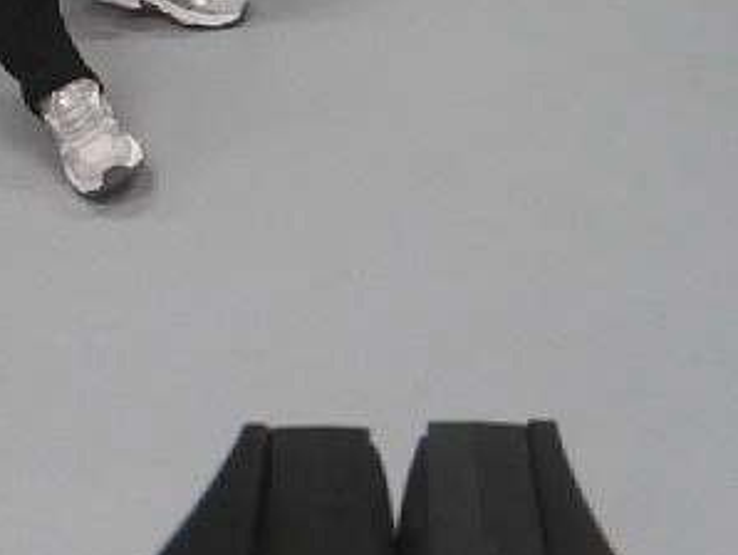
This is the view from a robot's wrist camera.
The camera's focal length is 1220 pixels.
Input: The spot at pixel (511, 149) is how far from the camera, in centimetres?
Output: 174.3 cm
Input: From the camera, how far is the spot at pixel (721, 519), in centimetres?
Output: 120.0 cm
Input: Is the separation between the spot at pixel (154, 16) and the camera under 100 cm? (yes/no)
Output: no
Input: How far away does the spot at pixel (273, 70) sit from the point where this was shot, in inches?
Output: 78.4 in
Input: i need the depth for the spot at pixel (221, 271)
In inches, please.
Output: 62.4 in
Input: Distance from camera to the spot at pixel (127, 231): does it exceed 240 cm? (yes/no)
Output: no
